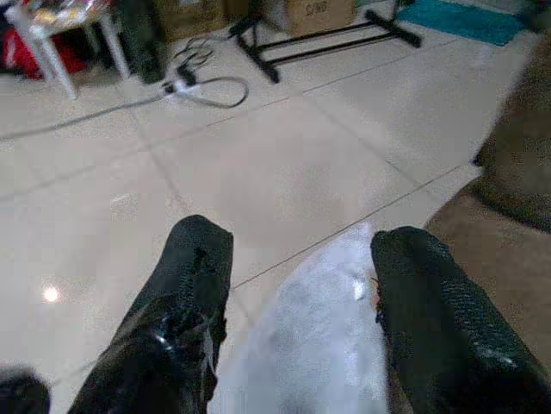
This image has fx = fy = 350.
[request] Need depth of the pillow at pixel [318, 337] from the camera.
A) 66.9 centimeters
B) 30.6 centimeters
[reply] B
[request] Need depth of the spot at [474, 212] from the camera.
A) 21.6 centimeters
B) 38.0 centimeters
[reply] B
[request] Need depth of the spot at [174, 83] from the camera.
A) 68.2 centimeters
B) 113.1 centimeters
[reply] B
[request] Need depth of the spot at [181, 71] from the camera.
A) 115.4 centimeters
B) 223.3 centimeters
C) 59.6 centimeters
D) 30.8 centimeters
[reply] A
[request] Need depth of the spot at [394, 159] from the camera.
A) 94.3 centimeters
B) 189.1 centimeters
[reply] A
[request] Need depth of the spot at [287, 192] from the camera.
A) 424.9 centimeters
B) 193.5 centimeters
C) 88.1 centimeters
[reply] C
